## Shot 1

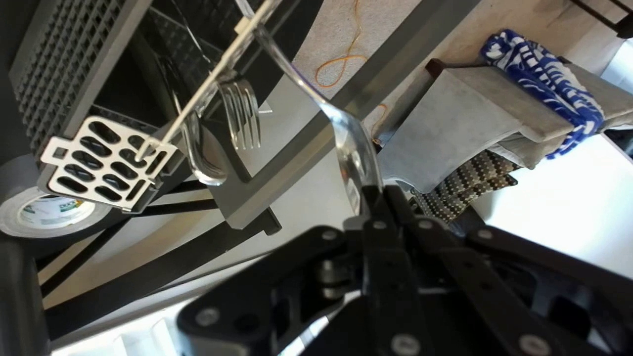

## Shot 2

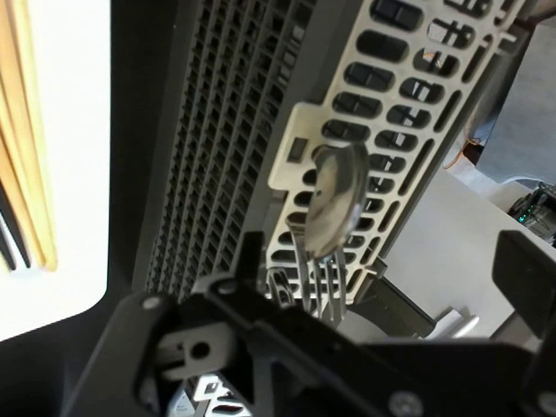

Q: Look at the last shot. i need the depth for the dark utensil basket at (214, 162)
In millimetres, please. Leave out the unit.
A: 228
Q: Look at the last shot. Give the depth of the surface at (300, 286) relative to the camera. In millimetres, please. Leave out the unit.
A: 225
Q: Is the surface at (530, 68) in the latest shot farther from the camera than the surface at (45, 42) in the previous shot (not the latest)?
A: yes
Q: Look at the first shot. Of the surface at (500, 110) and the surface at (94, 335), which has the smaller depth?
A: surface at (94, 335)
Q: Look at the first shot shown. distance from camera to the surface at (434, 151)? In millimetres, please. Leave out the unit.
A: 2150
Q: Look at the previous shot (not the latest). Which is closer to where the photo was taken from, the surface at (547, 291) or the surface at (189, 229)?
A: surface at (547, 291)
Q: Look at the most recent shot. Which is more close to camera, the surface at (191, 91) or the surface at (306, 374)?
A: surface at (306, 374)
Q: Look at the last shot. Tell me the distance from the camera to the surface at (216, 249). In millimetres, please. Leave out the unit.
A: 236
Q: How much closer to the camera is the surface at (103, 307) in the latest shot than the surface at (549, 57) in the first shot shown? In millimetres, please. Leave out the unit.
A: 1783
